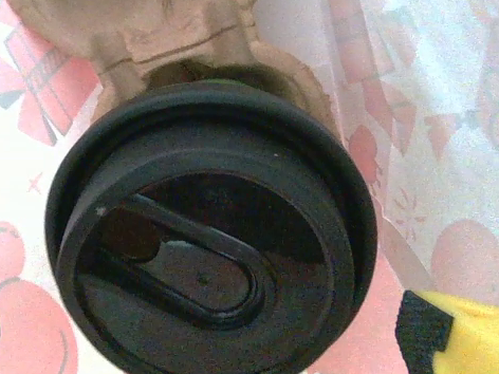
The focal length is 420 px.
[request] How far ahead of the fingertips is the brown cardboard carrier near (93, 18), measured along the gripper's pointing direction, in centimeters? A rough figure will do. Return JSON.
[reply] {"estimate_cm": 10}
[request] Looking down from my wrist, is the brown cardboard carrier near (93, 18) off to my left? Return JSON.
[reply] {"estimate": true}
